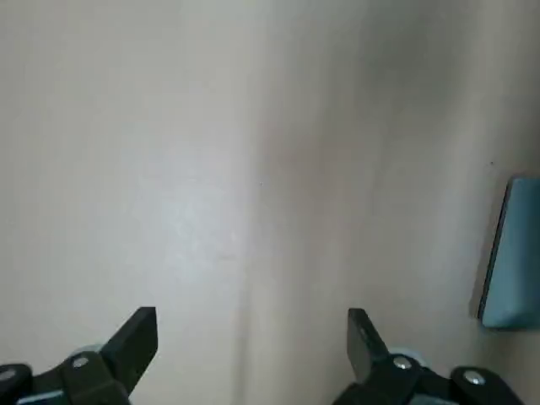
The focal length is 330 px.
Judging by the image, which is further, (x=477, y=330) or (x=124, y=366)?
(x=477, y=330)

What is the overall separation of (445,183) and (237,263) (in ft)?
0.959

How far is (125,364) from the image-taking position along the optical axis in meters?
0.112

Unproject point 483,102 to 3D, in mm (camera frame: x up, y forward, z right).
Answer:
(131, 404, 264)

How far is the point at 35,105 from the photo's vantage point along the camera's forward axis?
0.389 m

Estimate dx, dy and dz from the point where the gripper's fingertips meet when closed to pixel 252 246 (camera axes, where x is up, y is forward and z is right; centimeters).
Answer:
(-0.2, 27.9, -1.7)

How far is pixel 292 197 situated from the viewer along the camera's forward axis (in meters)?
0.422

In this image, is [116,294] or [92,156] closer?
[92,156]

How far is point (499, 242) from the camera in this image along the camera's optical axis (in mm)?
433

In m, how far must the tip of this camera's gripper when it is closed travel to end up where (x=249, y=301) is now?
0.306

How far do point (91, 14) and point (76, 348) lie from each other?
0.434 m

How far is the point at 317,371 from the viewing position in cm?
47.6

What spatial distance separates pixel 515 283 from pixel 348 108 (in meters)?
0.332

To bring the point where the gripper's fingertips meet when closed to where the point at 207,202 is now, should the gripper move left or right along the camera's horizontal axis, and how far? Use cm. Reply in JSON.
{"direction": "left", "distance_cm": 7.4}

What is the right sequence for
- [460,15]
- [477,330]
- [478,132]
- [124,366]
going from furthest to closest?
[477,330], [478,132], [460,15], [124,366]

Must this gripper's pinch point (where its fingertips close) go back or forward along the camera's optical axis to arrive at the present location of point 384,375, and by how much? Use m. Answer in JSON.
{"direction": "back", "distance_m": 0.065}

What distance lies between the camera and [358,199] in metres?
0.425

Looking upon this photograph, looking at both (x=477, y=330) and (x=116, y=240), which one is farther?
(x=477, y=330)

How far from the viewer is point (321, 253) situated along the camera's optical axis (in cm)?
43.9

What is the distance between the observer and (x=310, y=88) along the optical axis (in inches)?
15.54

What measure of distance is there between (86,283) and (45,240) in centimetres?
7.5

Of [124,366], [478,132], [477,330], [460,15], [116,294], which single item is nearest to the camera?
[124,366]

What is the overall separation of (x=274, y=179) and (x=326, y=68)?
0.147 metres

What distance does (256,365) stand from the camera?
471mm

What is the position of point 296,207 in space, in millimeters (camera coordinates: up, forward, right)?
(-1, 425, 33)

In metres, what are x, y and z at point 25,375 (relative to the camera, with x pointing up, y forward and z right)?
(-0.049, 0.095, -0.071)

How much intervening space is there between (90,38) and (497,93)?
49.4cm
